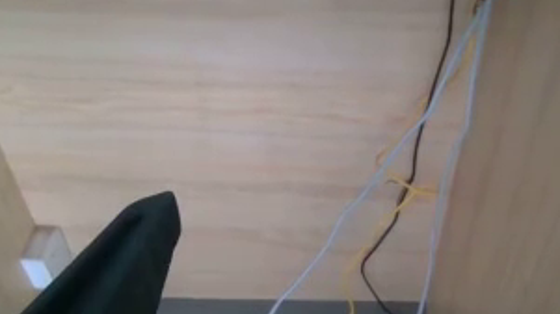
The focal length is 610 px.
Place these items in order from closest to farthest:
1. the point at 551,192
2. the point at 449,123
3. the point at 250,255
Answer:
1. the point at 551,192
2. the point at 449,123
3. the point at 250,255

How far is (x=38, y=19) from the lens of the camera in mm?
955

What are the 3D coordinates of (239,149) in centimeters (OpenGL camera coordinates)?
(-6.3, 0.8, -106.0)

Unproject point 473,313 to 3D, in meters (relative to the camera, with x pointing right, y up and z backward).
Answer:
(0.274, -0.223, -0.866)

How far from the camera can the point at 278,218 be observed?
1.150 m

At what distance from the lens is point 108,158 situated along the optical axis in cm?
110.0

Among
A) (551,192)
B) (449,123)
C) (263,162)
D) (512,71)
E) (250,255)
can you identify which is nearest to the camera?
(551,192)

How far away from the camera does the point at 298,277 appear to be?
1.244m

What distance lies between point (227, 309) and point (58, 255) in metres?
0.323

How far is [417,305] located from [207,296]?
0.426 meters

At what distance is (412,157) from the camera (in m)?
1.027

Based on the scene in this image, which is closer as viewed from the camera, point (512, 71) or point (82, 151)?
point (512, 71)

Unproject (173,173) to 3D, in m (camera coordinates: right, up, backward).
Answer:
(-0.173, -0.033, -1.107)

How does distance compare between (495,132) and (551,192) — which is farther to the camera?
(495,132)

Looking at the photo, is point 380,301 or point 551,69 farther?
point 380,301

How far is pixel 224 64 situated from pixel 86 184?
354 millimetres

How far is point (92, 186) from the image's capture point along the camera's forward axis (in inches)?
45.07

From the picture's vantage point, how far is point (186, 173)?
1.104m

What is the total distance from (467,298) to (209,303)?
1.886 ft

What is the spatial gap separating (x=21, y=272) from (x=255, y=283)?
0.410 meters

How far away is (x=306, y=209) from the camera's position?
1.130 metres

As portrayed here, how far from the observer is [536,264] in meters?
0.615

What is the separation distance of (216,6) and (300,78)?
152mm
